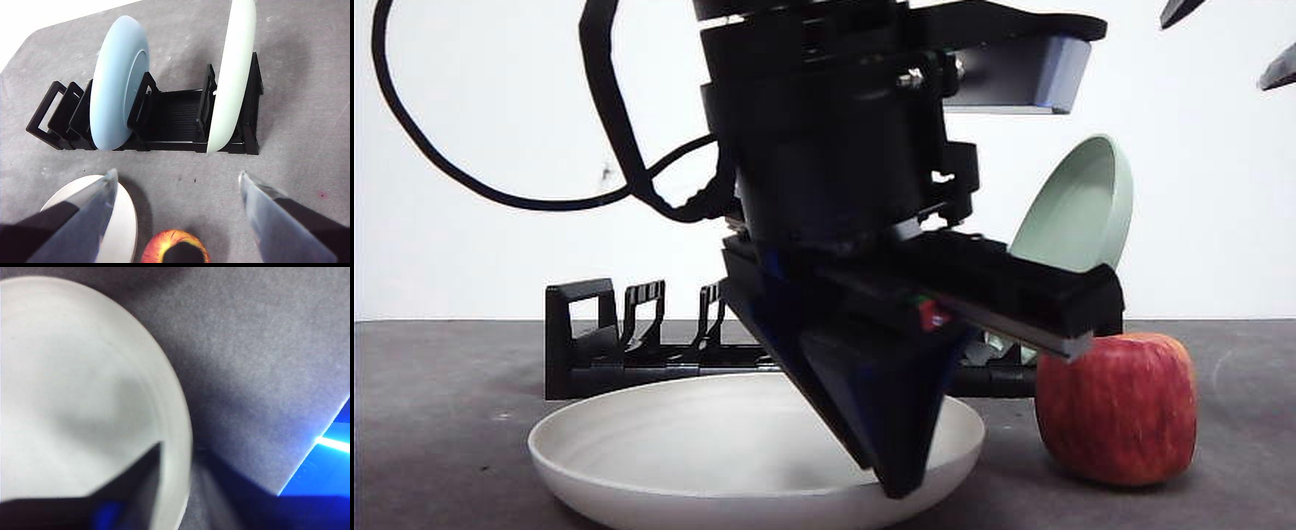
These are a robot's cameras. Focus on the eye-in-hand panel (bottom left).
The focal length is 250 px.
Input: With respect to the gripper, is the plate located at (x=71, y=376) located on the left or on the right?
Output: Left.
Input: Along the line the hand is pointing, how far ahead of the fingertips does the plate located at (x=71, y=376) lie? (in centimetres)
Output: Approximately 3.2 centimetres.
